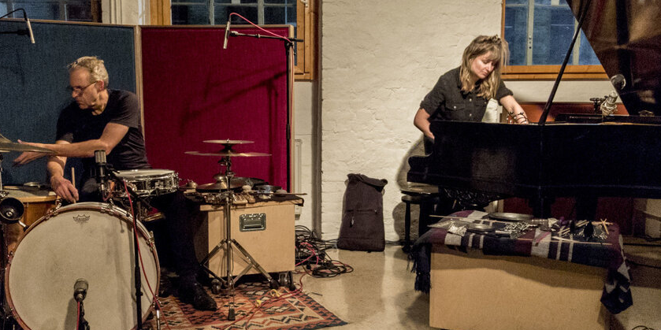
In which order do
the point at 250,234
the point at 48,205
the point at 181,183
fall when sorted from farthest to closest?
the point at 181,183, the point at 250,234, the point at 48,205

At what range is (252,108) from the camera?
4.28m

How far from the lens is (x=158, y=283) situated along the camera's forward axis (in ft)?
8.43

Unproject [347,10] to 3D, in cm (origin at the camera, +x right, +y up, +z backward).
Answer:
(14, 127, -467)

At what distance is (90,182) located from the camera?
3.31m

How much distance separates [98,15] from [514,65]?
11.6 ft

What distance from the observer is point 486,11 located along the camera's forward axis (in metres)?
4.77

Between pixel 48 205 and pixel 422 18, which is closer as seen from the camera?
pixel 48 205

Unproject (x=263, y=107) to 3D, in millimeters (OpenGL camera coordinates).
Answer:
(-508, 435, -4286)

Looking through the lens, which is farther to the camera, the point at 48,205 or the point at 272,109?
the point at 272,109

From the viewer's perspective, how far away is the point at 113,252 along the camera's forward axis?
245cm

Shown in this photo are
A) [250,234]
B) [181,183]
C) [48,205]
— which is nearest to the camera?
[48,205]

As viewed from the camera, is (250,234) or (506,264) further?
(250,234)

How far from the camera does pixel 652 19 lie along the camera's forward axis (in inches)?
109

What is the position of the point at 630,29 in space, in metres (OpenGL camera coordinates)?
(1.52, 0.69, -2.90)

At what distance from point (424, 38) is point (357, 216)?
158 cm

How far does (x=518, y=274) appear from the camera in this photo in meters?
2.55

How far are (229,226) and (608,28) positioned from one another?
235cm

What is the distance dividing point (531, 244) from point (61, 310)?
6.70 feet

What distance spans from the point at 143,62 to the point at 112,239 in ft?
6.78

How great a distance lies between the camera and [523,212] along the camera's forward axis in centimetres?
510

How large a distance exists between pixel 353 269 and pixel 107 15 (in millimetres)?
2771

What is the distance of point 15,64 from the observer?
372cm
